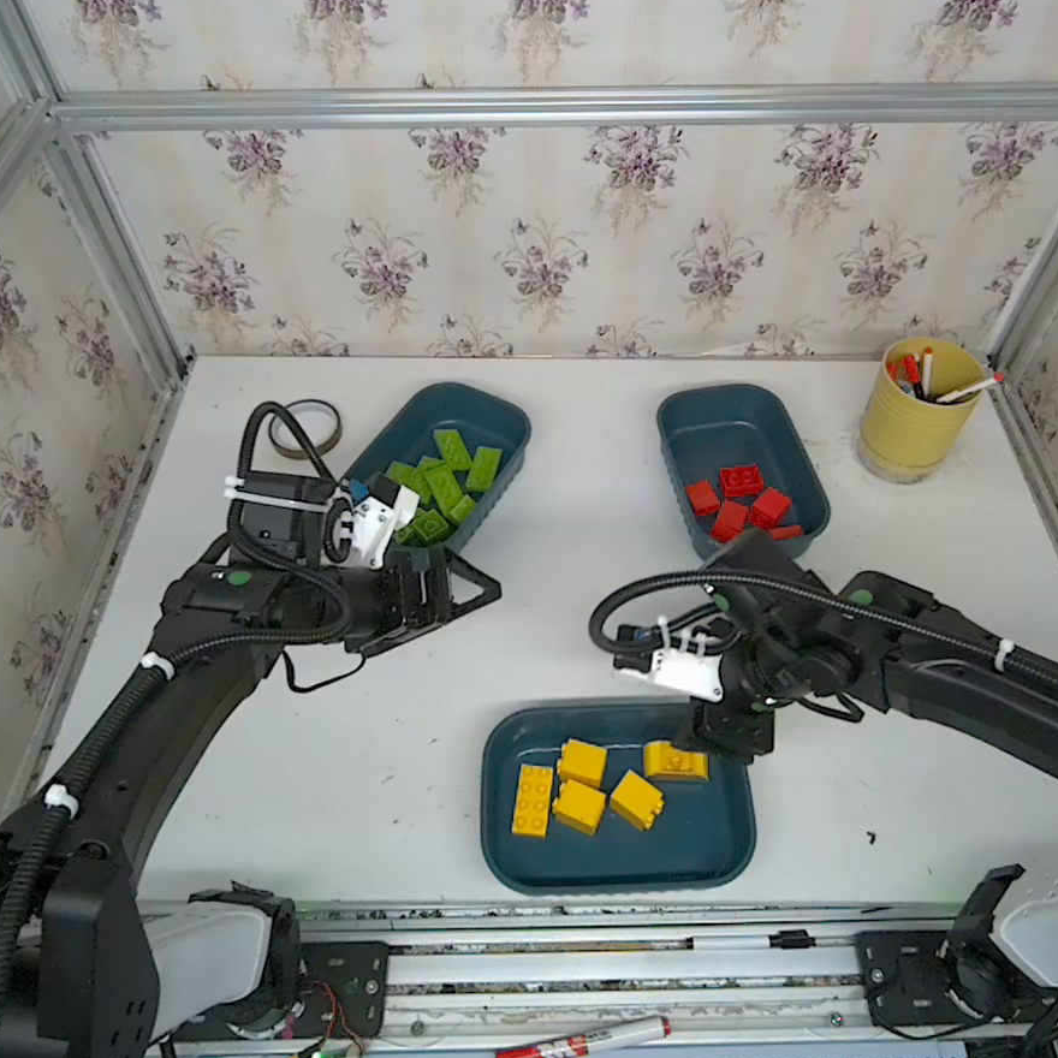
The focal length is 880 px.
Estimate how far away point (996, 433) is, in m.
1.179
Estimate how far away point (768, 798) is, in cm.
85.9
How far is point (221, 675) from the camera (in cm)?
53.5
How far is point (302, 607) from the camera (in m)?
0.629
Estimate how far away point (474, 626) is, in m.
0.968
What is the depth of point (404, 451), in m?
1.107
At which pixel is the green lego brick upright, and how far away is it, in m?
(480, 473), 1.095 m
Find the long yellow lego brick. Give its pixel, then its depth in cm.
(534, 786), 84.7 cm
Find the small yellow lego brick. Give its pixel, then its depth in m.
(580, 806), 0.822 m
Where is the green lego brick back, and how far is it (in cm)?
(450, 443), 112.2 cm
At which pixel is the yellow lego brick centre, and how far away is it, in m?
(582, 759), 0.851 m
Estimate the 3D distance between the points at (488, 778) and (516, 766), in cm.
5.9
